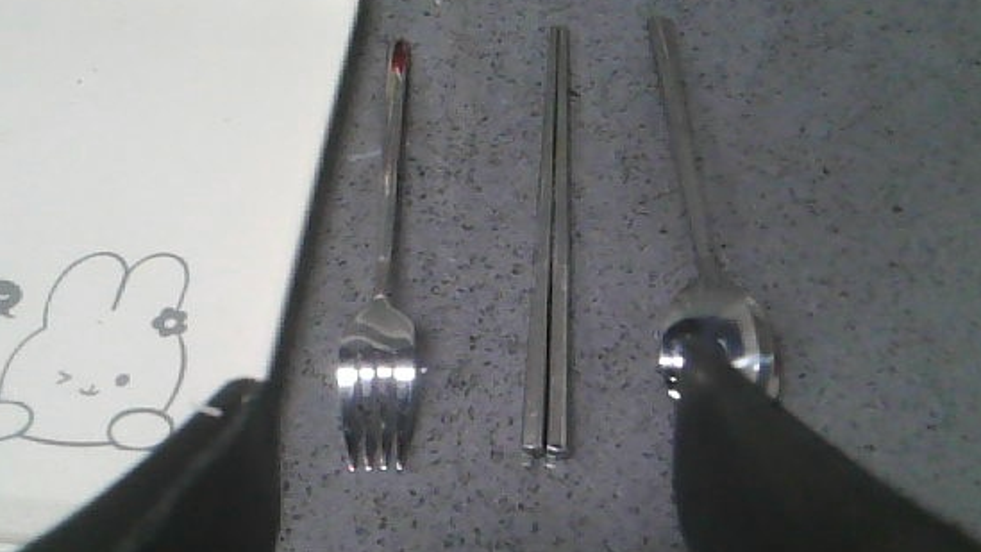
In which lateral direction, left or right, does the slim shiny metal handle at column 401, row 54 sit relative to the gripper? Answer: left
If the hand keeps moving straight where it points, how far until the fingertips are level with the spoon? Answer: ~6.3 inches
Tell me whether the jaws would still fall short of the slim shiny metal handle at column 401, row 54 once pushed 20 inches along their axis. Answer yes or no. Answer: no
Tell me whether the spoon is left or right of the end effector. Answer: right
